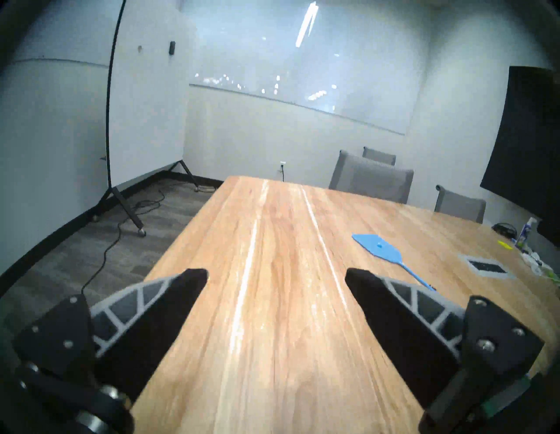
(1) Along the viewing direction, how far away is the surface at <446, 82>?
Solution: 190 centimeters
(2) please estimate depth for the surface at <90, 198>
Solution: 157 centimeters
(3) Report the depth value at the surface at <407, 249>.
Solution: 57 centimeters
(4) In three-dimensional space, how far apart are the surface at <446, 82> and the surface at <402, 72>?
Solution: 60 centimeters
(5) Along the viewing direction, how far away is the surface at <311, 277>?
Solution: 38 centimeters
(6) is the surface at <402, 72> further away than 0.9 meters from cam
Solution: Yes
